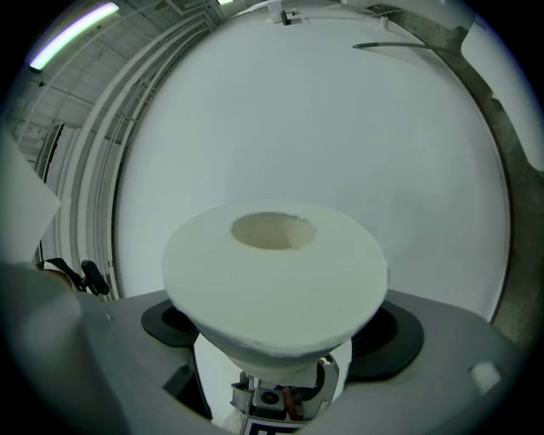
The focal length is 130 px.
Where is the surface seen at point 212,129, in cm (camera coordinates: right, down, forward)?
(-15.1, -21.9, 26.5)

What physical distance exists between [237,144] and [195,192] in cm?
15.3

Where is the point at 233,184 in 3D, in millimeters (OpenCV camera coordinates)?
(-88, -72, 273)

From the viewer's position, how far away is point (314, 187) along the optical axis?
241 millimetres

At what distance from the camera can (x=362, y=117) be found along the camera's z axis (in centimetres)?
20.8

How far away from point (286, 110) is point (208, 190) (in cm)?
25.9

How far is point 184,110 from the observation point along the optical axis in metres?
0.275

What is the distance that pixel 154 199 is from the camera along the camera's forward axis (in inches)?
12.47

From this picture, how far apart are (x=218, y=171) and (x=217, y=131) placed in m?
0.104

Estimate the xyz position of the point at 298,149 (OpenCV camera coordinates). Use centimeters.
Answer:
(5.3, -14.0, 24.5)

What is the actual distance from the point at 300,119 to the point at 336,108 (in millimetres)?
90

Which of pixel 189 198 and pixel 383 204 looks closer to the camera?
pixel 383 204

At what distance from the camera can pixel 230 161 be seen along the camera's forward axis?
0.875 feet

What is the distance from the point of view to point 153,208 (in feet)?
1.052

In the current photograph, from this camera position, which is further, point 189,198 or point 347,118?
point 189,198

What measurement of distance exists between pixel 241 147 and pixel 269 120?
0.284 ft

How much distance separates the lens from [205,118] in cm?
26.6

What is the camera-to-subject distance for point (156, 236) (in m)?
0.328

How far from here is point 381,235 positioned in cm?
22.2

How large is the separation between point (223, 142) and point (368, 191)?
333mm
